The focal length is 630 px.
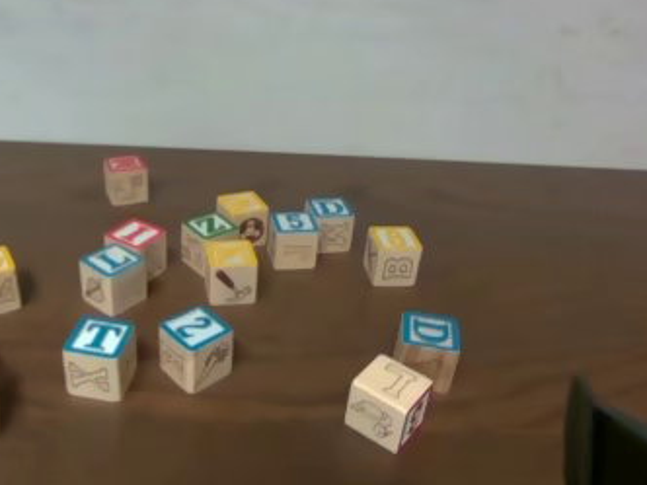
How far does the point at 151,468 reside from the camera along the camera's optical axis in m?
0.289

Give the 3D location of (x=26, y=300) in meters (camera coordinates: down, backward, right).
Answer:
(0.037, -0.381, -0.188)

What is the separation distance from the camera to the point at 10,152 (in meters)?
0.564

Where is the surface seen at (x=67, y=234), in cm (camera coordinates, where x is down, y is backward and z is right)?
(-0.6, -45.2, -19.1)

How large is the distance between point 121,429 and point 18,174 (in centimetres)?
31.7

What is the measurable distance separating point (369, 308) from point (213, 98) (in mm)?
281

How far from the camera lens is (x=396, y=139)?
63.7 centimetres

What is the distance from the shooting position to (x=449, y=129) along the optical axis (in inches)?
25.15

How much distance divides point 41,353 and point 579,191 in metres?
0.496

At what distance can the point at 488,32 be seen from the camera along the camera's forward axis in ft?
1.956

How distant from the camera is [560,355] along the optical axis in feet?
1.331

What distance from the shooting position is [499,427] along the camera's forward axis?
34.5 centimetres

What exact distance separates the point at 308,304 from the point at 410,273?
0.078 m

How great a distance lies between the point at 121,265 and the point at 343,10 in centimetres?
32.6

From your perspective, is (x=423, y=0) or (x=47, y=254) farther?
(x=423, y=0)

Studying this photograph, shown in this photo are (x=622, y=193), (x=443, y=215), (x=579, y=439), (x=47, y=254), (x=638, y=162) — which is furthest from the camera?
(x=638, y=162)

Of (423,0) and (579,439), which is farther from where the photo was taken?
(423,0)

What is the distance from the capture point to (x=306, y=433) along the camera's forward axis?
0.321 meters

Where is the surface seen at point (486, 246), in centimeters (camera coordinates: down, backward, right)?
(0.3, -51.2, 12.4)

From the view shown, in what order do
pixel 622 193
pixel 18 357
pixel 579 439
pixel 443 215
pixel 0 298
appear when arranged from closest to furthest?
pixel 579 439
pixel 18 357
pixel 0 298
pixel 443 215
pixel 622 193

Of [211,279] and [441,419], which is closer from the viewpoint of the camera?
[441,419]

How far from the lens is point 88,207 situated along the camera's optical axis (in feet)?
1.607

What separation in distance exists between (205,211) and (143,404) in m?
0.217
